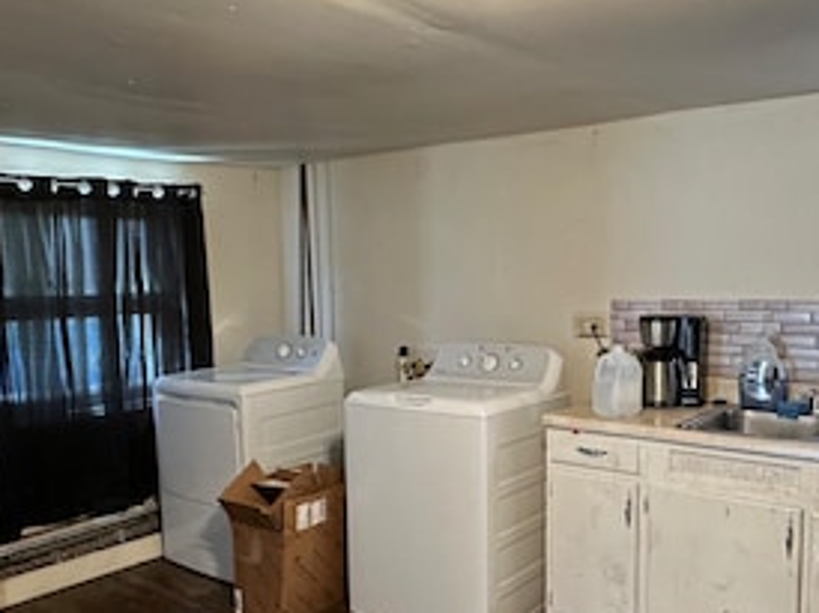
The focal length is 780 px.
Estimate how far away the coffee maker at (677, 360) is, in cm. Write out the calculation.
Endpoints: (671, 312), (671, 407)
Real span ≈ 38.1 cm
Span in pixels = 407 - 312 = 95 px
Depth = focal length * real span / span in pixels = 780 * 38.1 / 95 = 312.8 cm
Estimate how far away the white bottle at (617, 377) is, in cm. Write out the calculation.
Endpoints: (616, 344), (616, 418)
Real span ≈ 28.7 cm
Span in pixels = 418 - 344 = 74 px
Depth = focal length * real span / span in pixels = 780 * 28.7 / 74 = 302.5 cm
